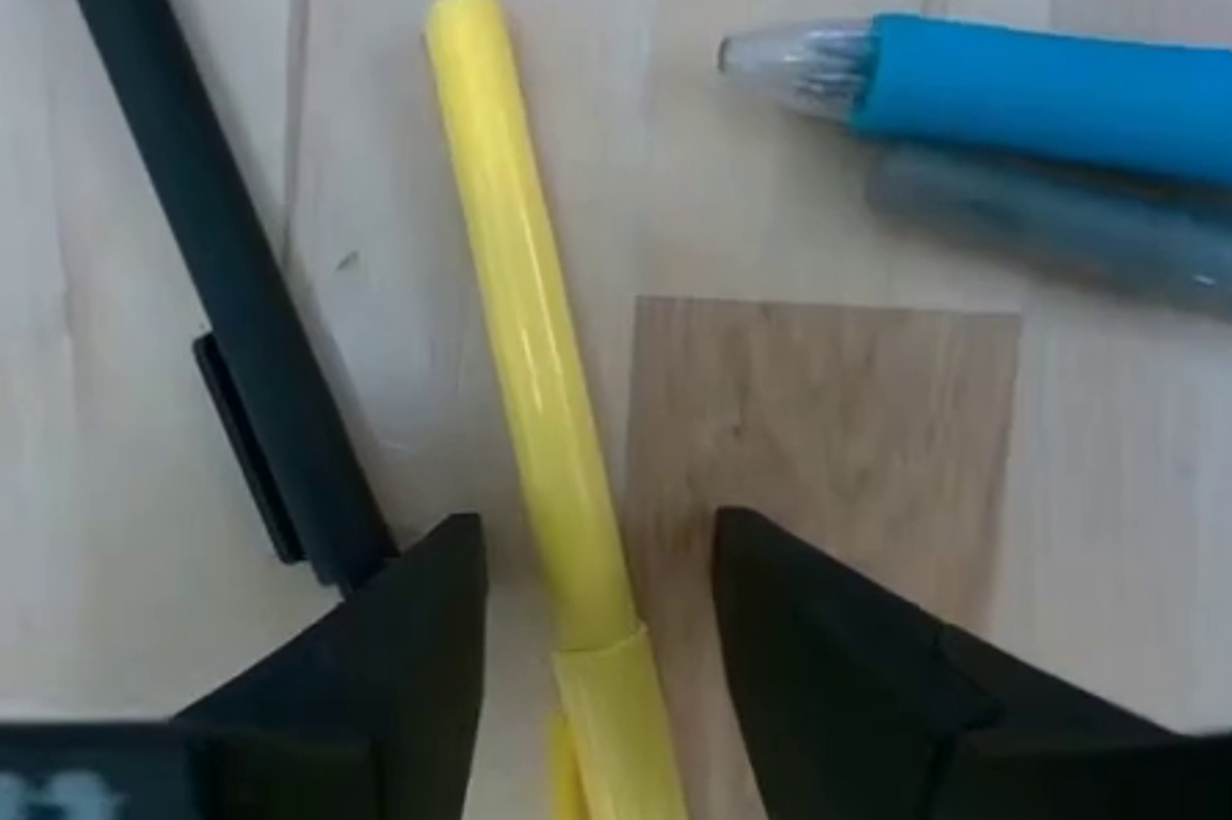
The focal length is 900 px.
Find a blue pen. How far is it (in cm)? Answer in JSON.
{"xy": [1194, 114], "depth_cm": 8.9}
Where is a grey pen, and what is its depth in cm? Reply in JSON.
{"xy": [1205, 255], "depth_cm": 9.6}
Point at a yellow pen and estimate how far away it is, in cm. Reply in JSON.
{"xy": [606, 666], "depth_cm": 9.9}
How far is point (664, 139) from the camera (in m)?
0.099
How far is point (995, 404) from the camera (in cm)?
10.1
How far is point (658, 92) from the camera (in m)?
0.099
